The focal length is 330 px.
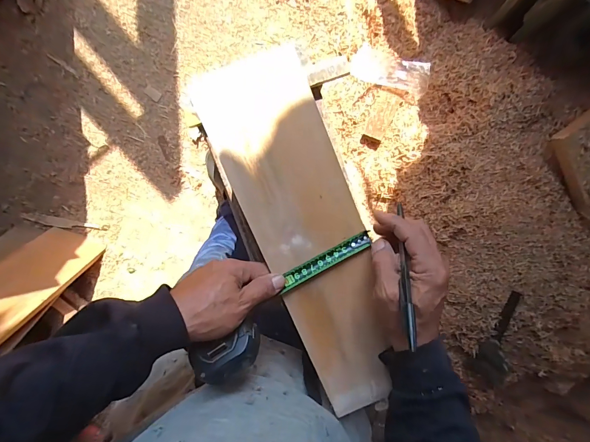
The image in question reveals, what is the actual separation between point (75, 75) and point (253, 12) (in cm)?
60.5

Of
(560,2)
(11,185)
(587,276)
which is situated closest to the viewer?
(560,2)

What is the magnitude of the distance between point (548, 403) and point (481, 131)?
99.0cm

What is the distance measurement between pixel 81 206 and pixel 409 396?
1222 mm

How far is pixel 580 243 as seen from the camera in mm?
898

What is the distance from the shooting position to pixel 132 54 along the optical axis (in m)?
1.061

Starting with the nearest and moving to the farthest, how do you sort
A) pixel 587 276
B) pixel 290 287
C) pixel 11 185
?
pixel 290 287
pixel 587 276
pixel 11 185

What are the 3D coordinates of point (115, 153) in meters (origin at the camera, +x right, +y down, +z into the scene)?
(-0.609, -0.228, 1.122)

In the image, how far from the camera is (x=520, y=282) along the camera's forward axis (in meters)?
0.937

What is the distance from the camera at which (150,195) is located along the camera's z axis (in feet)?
3.875

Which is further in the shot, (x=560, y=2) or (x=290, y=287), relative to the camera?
(x=560, y=2)

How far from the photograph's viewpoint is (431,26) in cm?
104.5

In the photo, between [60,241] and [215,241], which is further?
[60,241]

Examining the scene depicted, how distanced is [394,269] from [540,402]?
50.53 inches

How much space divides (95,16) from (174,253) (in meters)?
0.802

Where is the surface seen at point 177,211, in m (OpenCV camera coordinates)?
(-0.423, -0.035, 1.196)

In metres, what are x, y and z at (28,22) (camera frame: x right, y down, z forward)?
(-0.819, -0.611, 1.019)

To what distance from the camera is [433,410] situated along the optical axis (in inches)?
11.75

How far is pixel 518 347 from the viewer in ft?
3.312

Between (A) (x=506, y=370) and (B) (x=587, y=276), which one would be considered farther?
(A) (x=506, y=370)

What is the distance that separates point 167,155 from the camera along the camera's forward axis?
3.743 ft

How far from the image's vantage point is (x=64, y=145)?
1093 millimetres

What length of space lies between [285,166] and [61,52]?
3.663 ft
